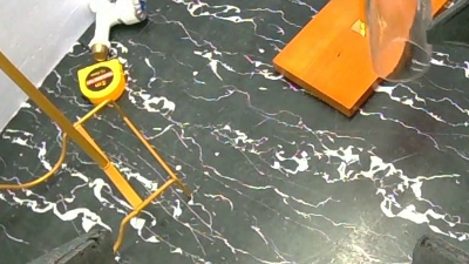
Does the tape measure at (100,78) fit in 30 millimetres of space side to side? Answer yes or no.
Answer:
No
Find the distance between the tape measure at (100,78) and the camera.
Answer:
Around 660 millimetres
